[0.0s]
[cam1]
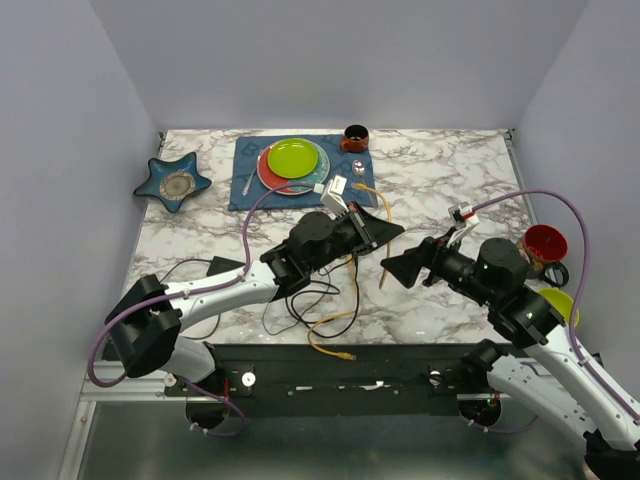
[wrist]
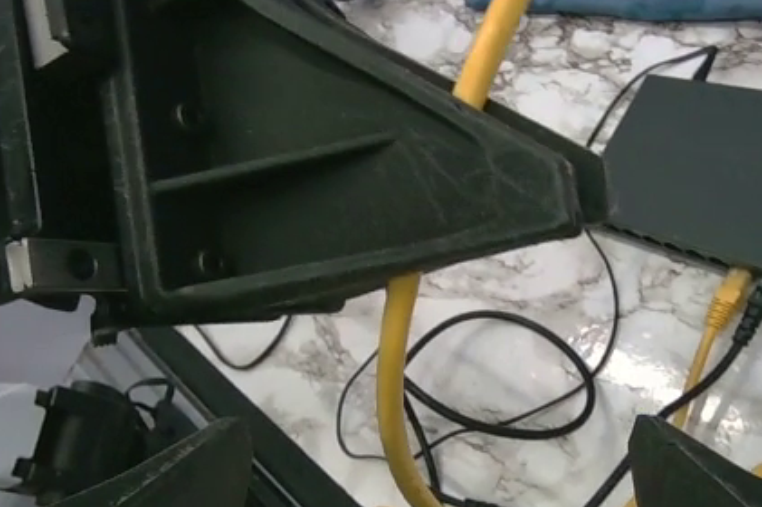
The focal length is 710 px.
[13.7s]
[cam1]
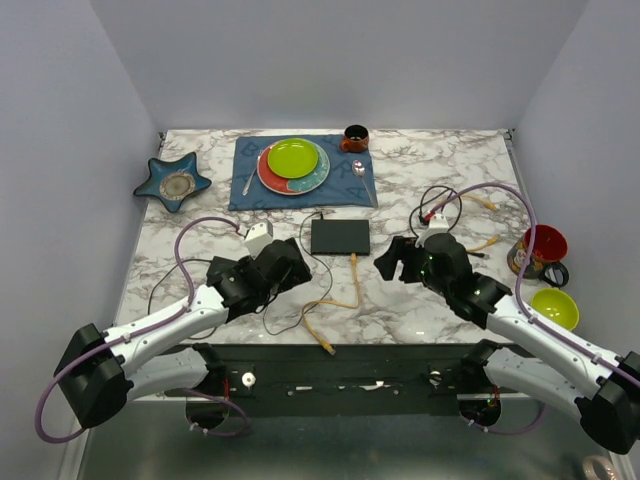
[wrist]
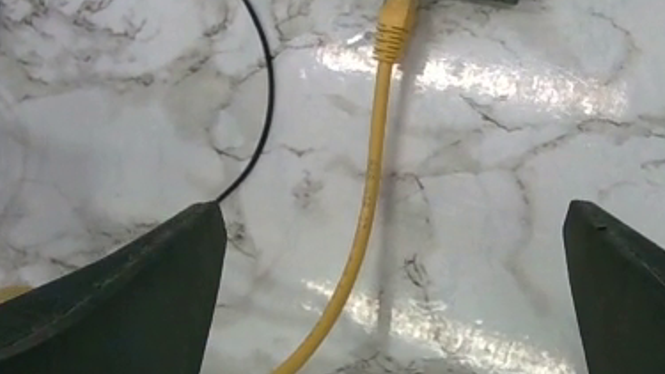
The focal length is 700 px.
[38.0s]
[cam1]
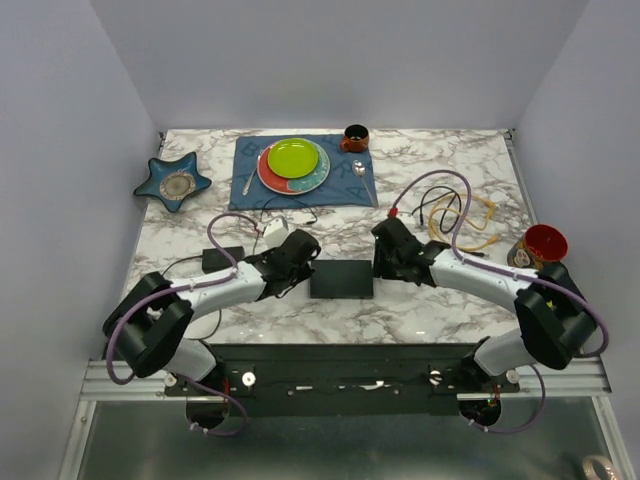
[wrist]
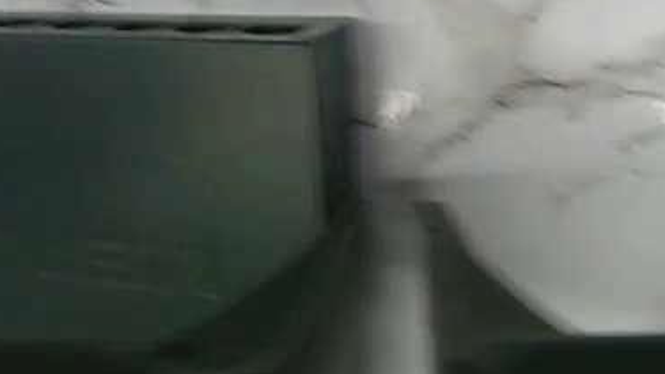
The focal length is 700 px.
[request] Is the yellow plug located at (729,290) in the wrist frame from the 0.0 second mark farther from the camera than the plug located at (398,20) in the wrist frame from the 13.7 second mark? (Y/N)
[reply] Y
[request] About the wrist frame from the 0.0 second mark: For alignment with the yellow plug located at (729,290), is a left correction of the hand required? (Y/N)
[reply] N
